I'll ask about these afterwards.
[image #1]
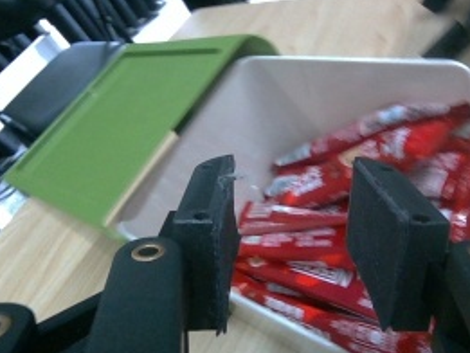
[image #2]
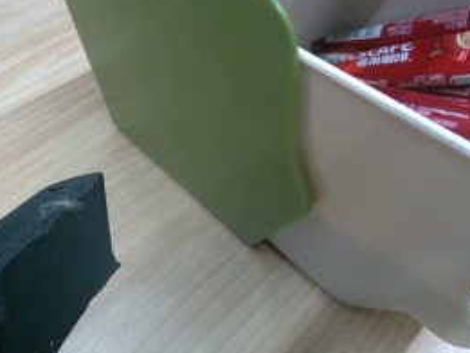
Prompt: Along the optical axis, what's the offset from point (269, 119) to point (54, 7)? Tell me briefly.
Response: 22.5 cm, approximately.

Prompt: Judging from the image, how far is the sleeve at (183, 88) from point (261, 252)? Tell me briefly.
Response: The distance is about 8.9 cm.

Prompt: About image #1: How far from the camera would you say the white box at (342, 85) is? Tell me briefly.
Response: It's roughly 21.1 cm from the lens.

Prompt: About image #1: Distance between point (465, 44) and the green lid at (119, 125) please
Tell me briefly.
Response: Best guess: 26.5 cm.

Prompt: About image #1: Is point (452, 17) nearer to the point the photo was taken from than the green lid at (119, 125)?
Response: nope

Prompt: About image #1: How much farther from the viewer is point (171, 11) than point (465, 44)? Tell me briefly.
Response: Roughly 182.4 cm.

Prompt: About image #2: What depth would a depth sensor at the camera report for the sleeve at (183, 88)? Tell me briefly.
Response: Roughly 14.4 cm from the viewpoint.

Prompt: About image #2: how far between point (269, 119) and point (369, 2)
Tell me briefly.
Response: The distance is about 12.8 cm.

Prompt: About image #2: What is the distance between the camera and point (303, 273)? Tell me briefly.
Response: It's roughly 18.2 cm from the lens.

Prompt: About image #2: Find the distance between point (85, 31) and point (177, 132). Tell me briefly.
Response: They're about 6.8 cm apart.

